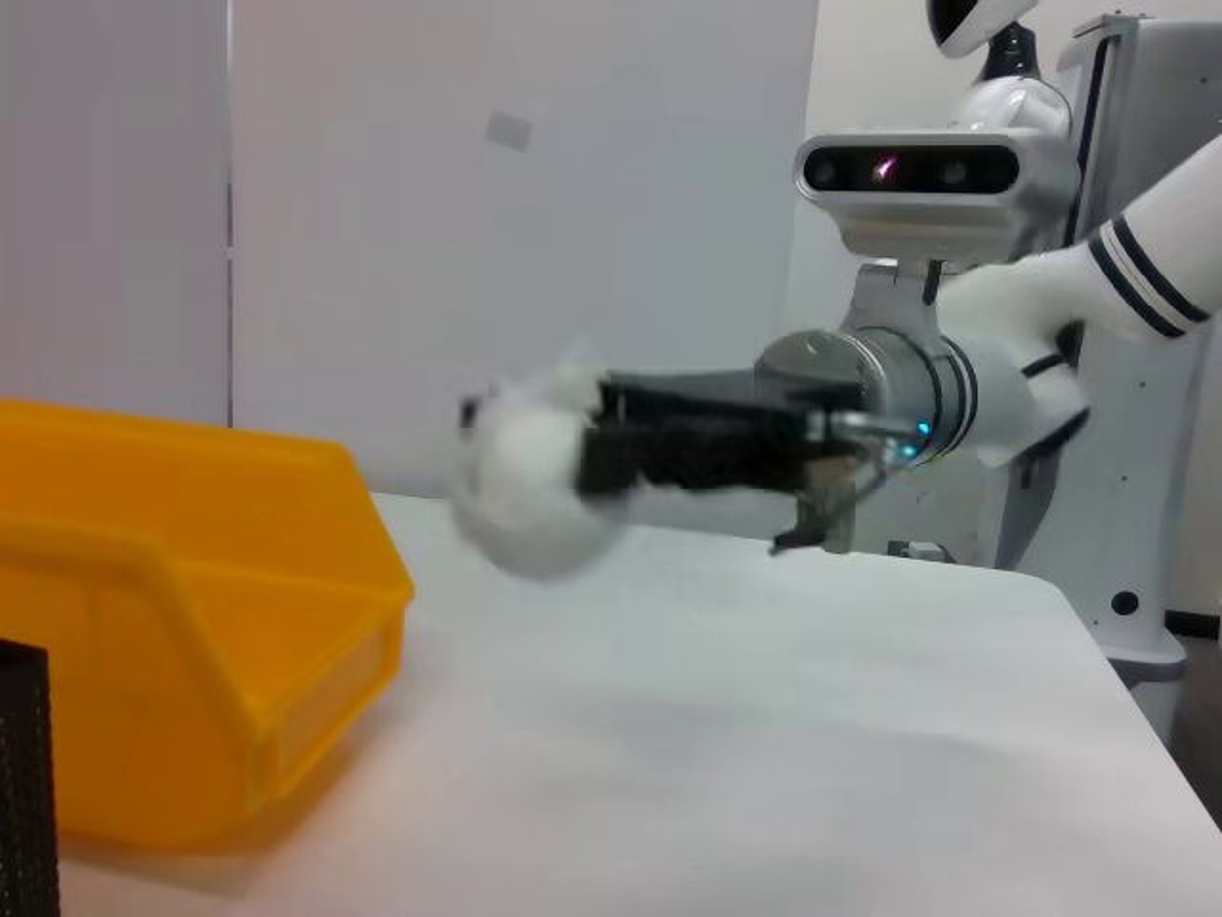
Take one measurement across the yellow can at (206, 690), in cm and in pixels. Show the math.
True span ≈ 18.0 cm
Edges: (206, 426), (206, 853)
Span in pixels = 853 - 426 = 427 px
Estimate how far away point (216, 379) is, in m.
0.868
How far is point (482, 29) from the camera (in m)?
0.805
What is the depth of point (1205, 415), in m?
2.794
